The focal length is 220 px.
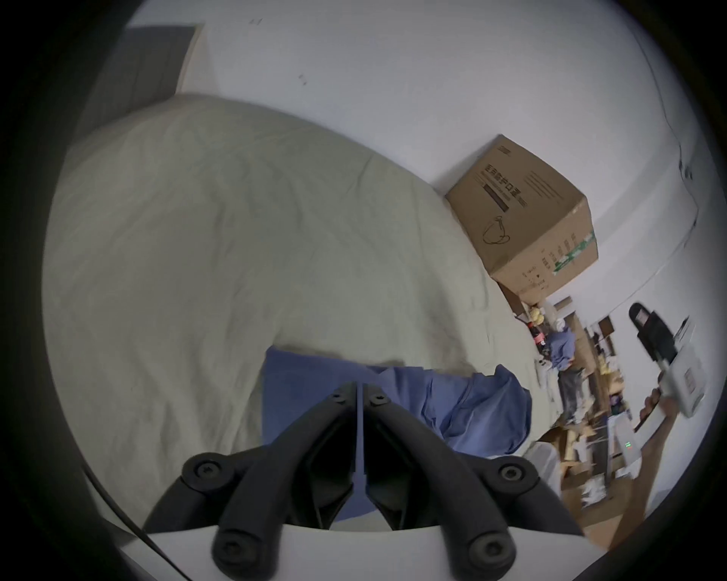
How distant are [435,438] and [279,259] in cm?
26.3

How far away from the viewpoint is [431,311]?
0.39 meters

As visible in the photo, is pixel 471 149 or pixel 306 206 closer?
pixel 306 206

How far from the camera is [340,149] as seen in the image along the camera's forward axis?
24.95 inches

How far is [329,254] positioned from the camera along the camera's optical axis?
322 mm

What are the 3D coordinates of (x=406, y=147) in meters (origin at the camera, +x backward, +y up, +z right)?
(-0.875, 0.695, 0.203)

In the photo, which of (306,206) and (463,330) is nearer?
(306,206)

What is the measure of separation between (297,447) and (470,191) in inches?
46.47

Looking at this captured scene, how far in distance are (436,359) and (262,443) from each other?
27.7 cm

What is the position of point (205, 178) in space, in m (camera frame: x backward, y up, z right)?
(-0.265, 0.191, -0.268)

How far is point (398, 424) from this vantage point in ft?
0.23

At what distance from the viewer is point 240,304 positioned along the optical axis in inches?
8.11

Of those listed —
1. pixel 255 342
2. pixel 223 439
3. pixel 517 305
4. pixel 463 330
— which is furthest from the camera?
pixel 517 305

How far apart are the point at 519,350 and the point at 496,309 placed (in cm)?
16.2

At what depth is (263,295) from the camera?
22.7 centimetres

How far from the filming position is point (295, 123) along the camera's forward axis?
618 millimetres

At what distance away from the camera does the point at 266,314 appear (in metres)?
0.22

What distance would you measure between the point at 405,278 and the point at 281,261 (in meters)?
0.23

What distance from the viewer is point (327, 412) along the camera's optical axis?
7.8 centimetres

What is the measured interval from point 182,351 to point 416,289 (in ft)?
1.21

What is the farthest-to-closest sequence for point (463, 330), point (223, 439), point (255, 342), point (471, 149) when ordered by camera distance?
point (471, 149) → point (463, 330) → point (255, 342) → point (223, 439)

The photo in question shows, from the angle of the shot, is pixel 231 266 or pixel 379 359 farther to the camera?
pixel 379 359

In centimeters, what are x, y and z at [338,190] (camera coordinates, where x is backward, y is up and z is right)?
(-44.9, 22.7, -5.7)
